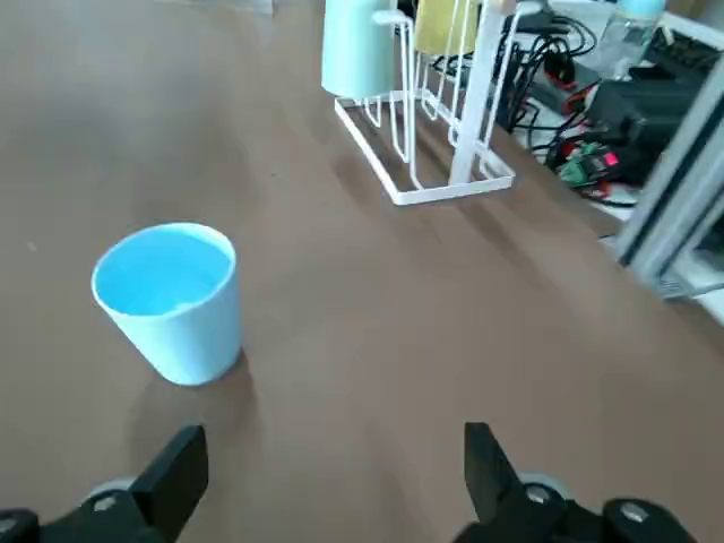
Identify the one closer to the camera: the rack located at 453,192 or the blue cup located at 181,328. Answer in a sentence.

Between the rack located at 453,192 and the blue cup located at 181,328, the one more in the foreground is the blue cup.

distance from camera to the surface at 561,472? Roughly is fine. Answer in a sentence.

In this image, the depth of the surface at 561,472 is roughly 254 mm.

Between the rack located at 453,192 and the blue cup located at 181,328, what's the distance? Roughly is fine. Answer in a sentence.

A string stretched from the rack located at 453,192 to the blue cup located at 181,328 would measure 296 mm.

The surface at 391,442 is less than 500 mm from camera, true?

yes

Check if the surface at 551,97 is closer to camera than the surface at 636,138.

no

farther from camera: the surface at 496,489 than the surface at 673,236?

no

